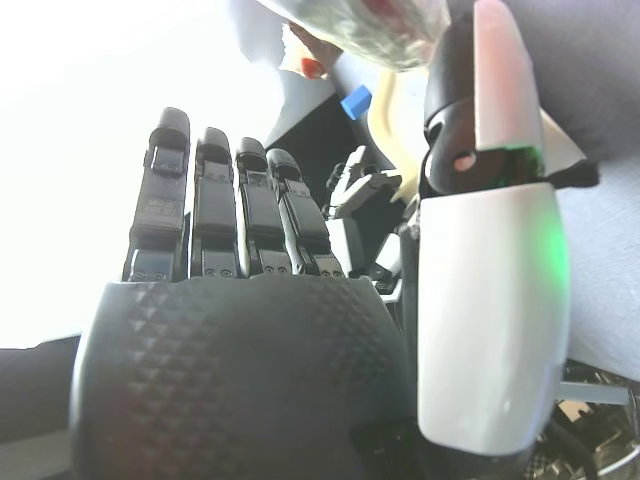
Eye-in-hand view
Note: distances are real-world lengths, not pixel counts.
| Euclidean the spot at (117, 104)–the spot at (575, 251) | 54 cm |
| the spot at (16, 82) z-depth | 32 cm |
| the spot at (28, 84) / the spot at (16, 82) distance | 1 cm |
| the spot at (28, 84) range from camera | 33 cm |
